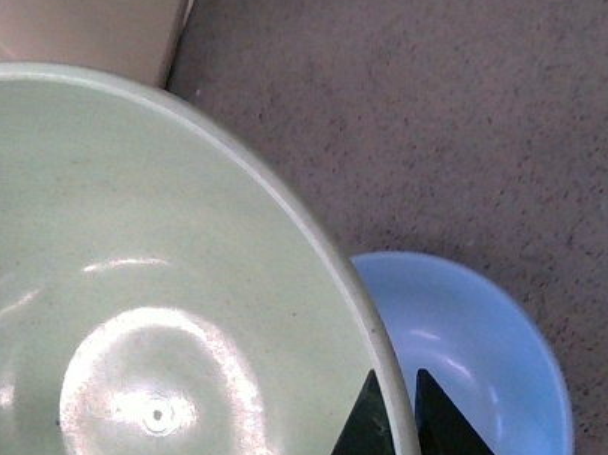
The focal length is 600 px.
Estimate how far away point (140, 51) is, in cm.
36.2
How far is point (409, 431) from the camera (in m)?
0.082
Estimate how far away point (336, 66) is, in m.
0.352
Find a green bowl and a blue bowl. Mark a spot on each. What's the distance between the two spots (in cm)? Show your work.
Green bowl: at (117, 343), depth ≈ 14.3 cm
Blue bowl: at (444, 306), depth ≈ 24.6 cm
Difference in the image plane ≈ 9.7 cm
Depth difference = 24.6 - 14.3 = 10.3 cm
Straight-line distance = √(difference in the image plane² + depth difference²) = √(9.7² + 10.3²) = 14.1 cm
